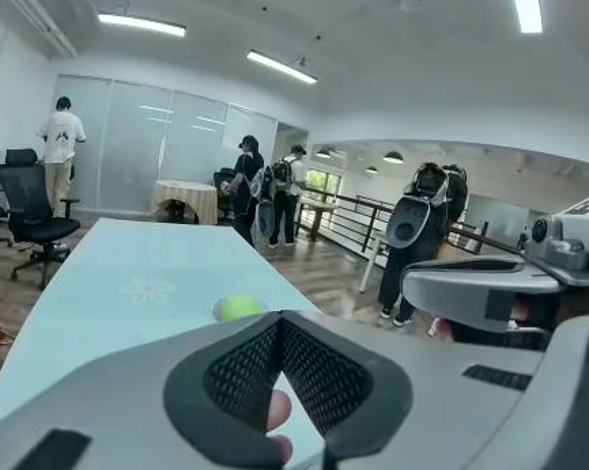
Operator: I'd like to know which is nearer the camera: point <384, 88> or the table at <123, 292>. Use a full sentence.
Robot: The nearer to the camera, of point <384, 88> and the table at <123, 292>, is the table at <123, 292>.
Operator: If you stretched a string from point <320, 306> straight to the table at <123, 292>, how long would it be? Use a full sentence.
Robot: The real-world distance between point <320, 306> and the table at <123, 292> is approximately 1.77m.
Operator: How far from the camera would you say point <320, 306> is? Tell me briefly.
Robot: The depth of point <320, 306> is 1.99m.
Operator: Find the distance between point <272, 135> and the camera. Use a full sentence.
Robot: The distance between the camera and point <272, 135> comes out to 4.03m.
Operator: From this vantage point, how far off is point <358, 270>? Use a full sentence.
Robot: As far as I can tell, point <358, 270> is 3.06m from the camera.
